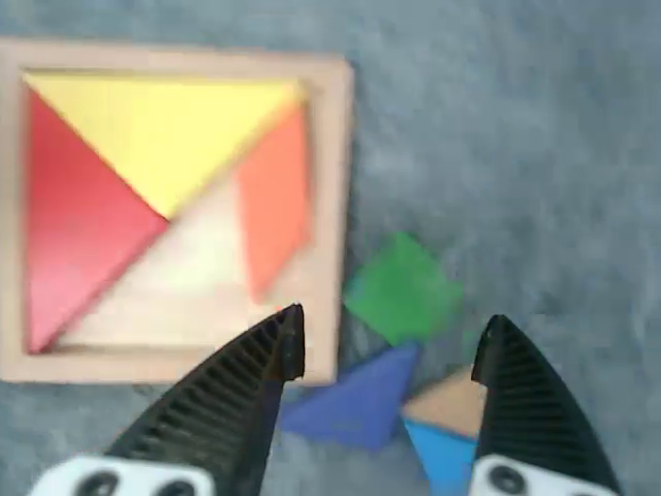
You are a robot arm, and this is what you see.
Q: What is the depth value of the blue triangle at pixel (x=356, y=397), in centimetres?
A: 18
Q: distance from camera to the green square at pixel (x=403, y=288), in centimetres?
A: 18
Q: distance camera point (x=504, y=411)
Answer in centimetres.
A: 9
